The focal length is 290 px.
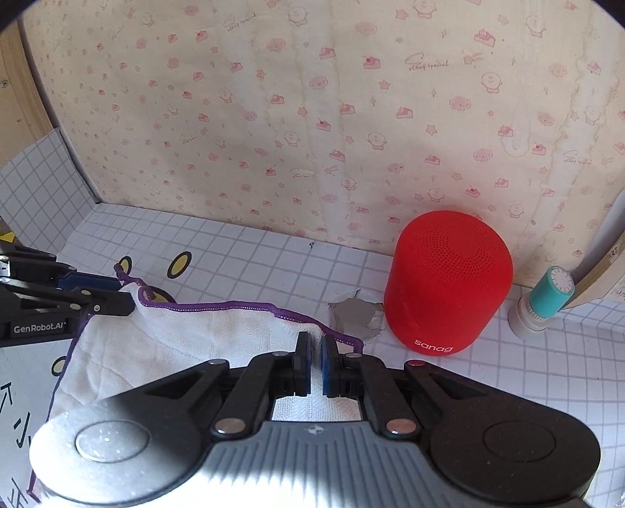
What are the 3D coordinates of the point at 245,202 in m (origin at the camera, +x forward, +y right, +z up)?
(0.264, -0.066, 0.065)

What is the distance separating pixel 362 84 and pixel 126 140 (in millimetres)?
240

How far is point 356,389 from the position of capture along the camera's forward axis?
0.091 metres

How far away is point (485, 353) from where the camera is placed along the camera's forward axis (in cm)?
18.7

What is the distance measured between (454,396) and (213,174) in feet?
0.828

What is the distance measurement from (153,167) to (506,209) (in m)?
0.322

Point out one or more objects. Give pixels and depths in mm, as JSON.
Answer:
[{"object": "teal-capped small bottle", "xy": [545, 302], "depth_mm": 158}, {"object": "red cylindrical speaker", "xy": [447, 283], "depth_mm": 142}]

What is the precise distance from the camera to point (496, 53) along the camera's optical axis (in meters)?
0.093

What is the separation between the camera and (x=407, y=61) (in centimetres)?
11.8

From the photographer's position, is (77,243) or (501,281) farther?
(77,243)

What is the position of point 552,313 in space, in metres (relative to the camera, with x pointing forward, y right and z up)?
(0.160, 0.174, -0.031)

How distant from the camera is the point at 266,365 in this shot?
0.087 m

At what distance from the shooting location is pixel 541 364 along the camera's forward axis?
0.172 meters

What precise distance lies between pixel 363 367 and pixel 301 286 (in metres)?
0.154

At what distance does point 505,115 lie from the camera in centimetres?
11.8

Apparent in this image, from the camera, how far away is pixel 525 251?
0.605 feet

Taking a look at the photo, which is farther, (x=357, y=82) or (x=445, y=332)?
(x=445, y=332)

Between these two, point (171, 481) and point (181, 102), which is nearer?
point (171, 481)
